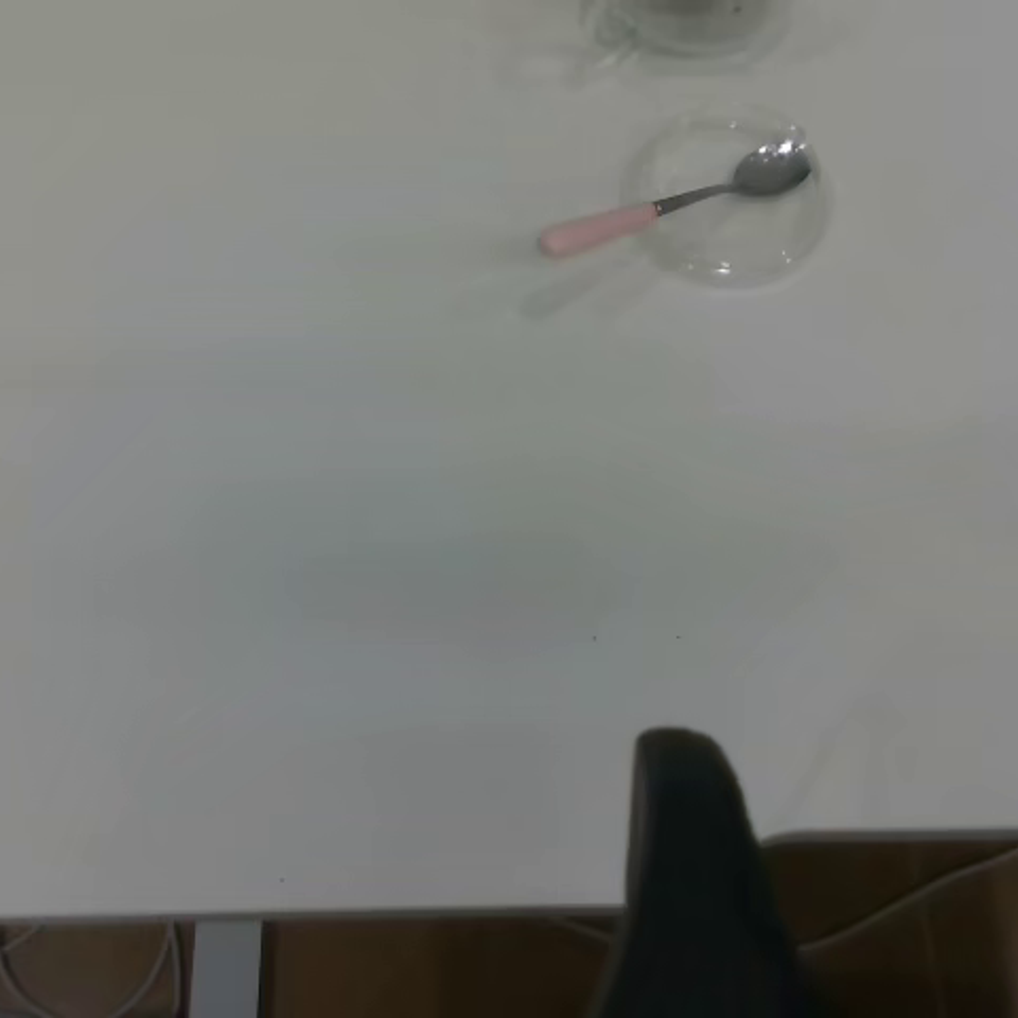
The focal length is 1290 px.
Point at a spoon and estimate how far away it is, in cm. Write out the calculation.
Position in the image: (775, 168)
Edges: (547, 255), (807, 157)
Span in pixels = sqrt((807 - 547)**2 + (255 - 157)**2) = 278 px
True span ~ 12.6 cm
Distance = focal length * true span / span in pixels = 1290 * 12.6 / 278 = 58.5 cm
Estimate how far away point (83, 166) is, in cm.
58.0
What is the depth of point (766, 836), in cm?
45.6
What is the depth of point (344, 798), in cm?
46.1
